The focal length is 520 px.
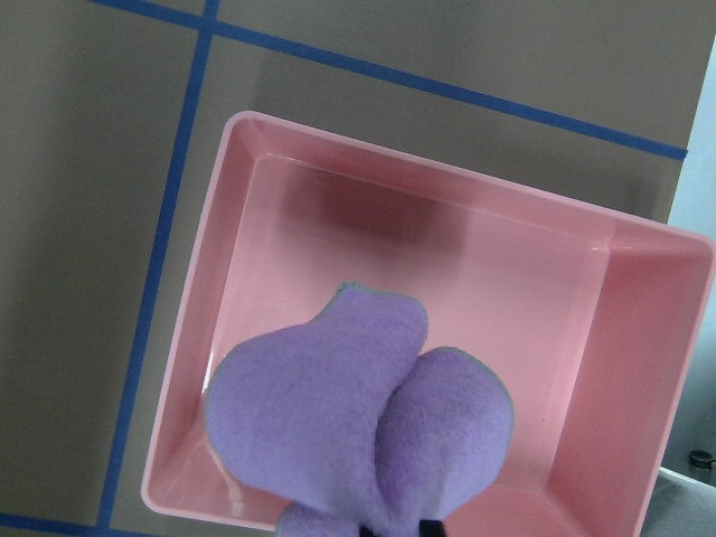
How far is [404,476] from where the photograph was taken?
15.1cm

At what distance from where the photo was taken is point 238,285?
0.397 m

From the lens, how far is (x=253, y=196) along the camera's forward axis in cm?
39.3

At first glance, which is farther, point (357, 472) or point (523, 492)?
point (523, 492)

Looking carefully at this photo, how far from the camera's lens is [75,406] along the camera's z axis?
39.5 centimetres

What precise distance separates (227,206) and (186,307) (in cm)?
7.6

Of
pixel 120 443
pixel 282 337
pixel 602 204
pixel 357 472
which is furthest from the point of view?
pixel 602 204

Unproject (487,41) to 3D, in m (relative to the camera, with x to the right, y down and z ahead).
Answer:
(0.101, -0.178, 0.410)

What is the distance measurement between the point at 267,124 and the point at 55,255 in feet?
0.671

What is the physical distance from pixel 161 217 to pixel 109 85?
102 millimetres

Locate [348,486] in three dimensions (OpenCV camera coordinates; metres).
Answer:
(-0.003, 0.062, 0.146)

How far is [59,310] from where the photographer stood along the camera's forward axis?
15.25 inches

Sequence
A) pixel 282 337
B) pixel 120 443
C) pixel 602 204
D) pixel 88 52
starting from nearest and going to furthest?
pixel 282 337 → pixel 88 52 → pixel 120 443 → pixel 602 204

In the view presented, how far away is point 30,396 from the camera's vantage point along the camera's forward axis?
1.280 ft

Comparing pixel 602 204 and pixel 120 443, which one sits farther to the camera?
pixel 602 204

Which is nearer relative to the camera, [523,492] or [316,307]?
[316,307]

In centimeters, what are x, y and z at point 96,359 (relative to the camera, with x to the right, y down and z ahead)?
(-20.0, 7.1, 39.4)

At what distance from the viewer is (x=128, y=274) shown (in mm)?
391

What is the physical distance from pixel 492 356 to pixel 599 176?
6.85 inches

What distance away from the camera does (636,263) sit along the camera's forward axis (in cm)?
40.3

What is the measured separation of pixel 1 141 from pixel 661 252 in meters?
0.485

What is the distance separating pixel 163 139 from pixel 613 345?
0.380 m

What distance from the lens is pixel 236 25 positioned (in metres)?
0.385
